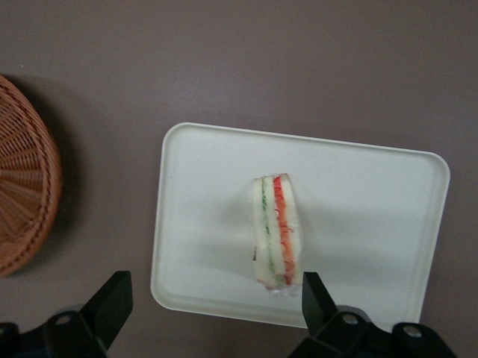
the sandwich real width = 2 inches
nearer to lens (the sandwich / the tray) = the sandwich
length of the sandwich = 6 inches
